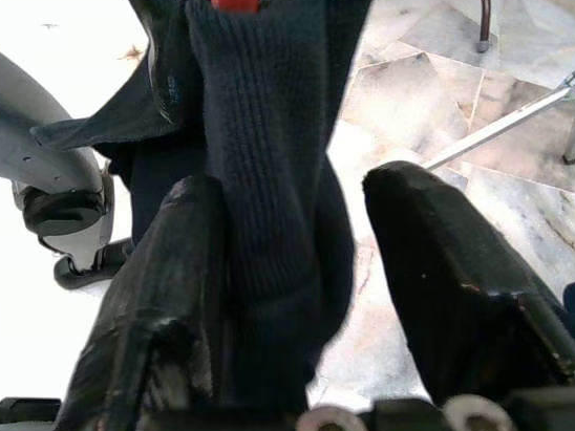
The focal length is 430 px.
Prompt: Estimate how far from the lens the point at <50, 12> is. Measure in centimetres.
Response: 96.6 centimetres

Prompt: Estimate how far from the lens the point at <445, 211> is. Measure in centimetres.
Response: 7.2 centimetres

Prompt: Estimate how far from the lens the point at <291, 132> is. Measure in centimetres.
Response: 7.7 centimetres

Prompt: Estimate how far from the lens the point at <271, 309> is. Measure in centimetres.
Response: 8.8 centimetres

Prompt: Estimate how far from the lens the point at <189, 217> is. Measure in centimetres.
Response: 7.1 centimetres

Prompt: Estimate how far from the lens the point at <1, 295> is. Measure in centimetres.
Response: 73.0 centimetres

